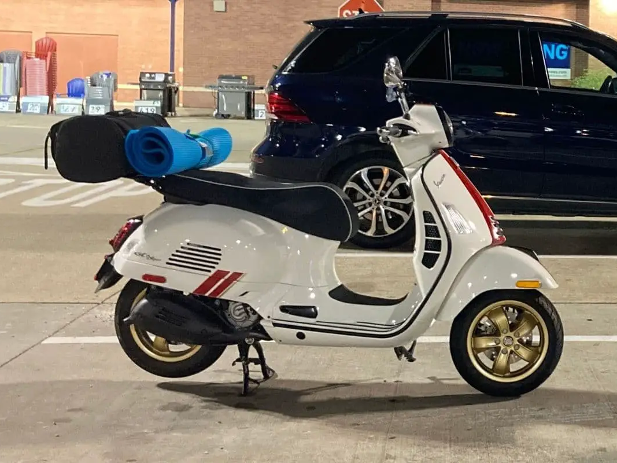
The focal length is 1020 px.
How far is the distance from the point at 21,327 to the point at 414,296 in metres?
2.49

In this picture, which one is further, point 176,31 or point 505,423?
point 176,31

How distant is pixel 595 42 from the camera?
315 inches

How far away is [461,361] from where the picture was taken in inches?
181

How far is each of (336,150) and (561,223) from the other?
3.14 metres

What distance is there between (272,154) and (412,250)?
4.58ft

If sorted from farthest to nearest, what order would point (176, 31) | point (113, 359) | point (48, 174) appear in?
point (176, 31), point (48, 174), point (113, 359)

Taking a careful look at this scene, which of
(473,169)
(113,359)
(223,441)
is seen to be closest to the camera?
(223,441)

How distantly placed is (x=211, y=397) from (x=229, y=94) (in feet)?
75.5

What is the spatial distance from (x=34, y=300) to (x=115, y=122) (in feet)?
8.07

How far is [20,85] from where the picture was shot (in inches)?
1120

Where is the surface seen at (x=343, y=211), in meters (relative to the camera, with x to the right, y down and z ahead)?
(0.15, -0.09, 4.49)

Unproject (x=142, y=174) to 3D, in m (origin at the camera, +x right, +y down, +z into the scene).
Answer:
(-0.72, -0.25, 4.47)

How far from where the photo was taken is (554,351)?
4546mm

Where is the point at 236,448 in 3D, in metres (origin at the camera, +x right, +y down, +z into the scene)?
(-0.28, 0.85, 4.03)

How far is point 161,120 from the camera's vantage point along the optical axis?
499cm

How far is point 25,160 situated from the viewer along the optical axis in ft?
50.2

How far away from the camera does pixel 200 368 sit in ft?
15.8

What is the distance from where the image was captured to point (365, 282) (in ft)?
23.1

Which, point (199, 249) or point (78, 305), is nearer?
point (199, 249)

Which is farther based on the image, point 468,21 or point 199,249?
point 468,21

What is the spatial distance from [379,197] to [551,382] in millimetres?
3297

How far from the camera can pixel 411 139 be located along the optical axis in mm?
4643
